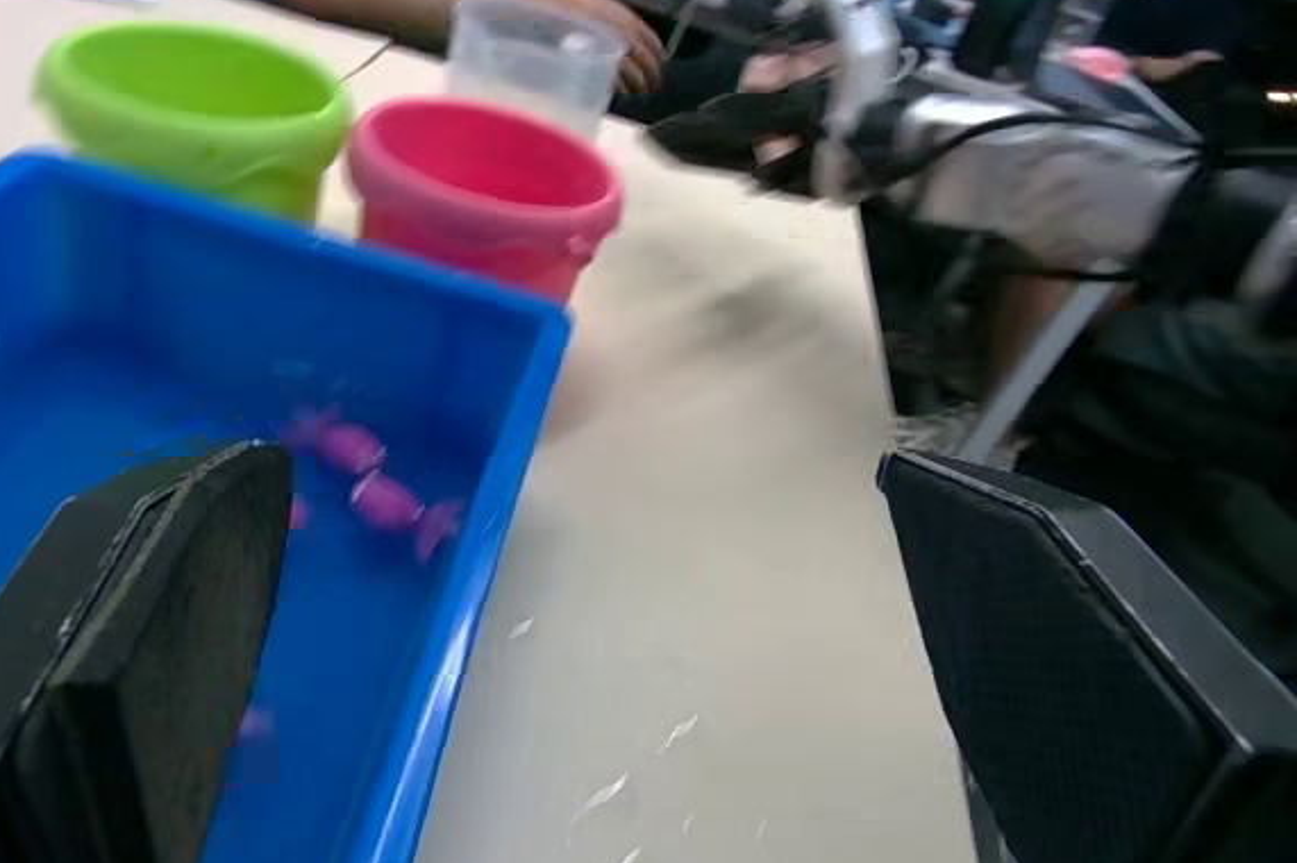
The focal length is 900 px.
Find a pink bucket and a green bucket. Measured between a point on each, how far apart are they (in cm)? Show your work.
Pink bucket: at (537, 225), depth ~ 32.1 cm
Green bucket: at (230, 135), depth ~ 31.0 cm
Difference in the image plane ~ 11.0 cm
Depth difference = 32.1 - 31.0 = 1.1 cm
Total distance = sqrt(difference in the image plane**2 + depth difference**2) = sqrt(11.0**2 + 1.1**2) = 11.1 cm
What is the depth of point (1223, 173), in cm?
36.3
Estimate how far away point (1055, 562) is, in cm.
6.9
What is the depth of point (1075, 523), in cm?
7.0
